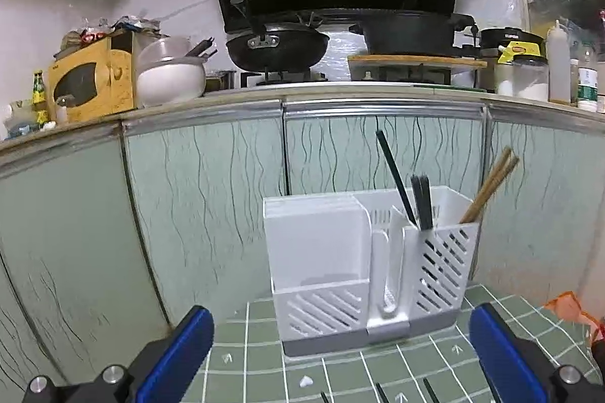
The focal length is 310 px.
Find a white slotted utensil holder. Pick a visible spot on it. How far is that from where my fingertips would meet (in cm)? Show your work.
Where the fingertips would meet: pixel (338, 304), depth ≈ 13.1 cm
White slotted utensil holder: pixel (355, 273), depth ≈ 33.6 cm
Forward = object depth - fingertip depth = 33.6 - 13.1 = 20.5 cm
Right of the fingertips ≈ 1.7 cm
Down from the fingertips ≈ 1.9 cm
Distance = √(forward² + right² + down²) = √(20.5² + 1.7² + 1.9²) = 20.7 cm
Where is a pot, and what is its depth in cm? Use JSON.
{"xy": [403, 31], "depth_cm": 75.0}
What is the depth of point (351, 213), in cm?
32.1
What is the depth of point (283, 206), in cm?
33.0
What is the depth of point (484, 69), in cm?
87.6
